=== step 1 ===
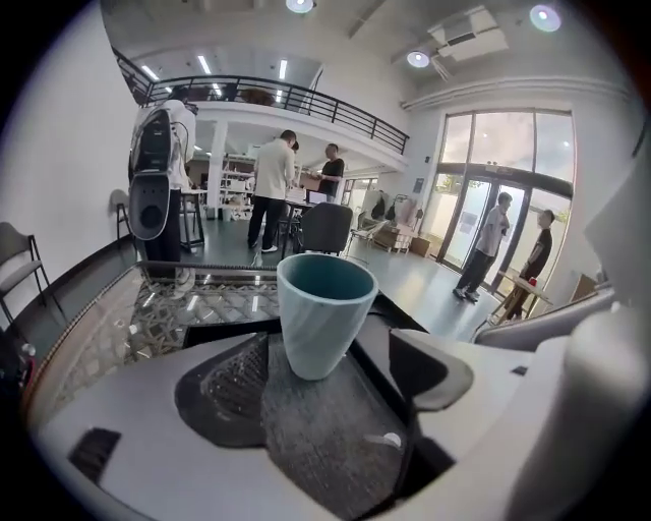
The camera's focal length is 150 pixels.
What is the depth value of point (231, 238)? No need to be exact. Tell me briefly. 2.2 metres or so.
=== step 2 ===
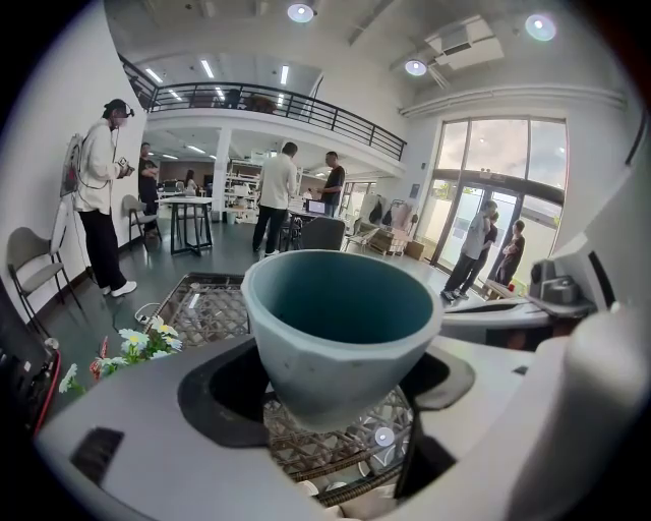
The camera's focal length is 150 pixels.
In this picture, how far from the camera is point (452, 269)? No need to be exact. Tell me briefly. Approximately 3.3 metres.
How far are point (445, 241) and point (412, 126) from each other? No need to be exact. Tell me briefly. That's roughly 3.9 metres.
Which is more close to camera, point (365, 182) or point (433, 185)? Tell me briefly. Point (433, 185).
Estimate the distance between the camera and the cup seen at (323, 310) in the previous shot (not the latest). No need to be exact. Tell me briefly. 0.1 metres from the camera.
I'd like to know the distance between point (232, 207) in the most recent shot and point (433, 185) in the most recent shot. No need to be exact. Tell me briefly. ~5.6 metres
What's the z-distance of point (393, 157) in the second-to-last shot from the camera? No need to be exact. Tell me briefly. Close to 3.9 metres.
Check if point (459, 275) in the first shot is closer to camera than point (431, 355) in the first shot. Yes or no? no
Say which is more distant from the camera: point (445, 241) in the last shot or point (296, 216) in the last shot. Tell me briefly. That's point (445, 241) in the last shot.
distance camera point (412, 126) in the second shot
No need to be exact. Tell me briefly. It's about 3.7 metres away.
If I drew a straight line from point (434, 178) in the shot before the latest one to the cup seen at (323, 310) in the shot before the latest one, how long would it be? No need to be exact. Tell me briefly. roughly 5.2 metres
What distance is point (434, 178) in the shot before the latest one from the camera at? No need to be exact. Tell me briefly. That's 3.6 metres.
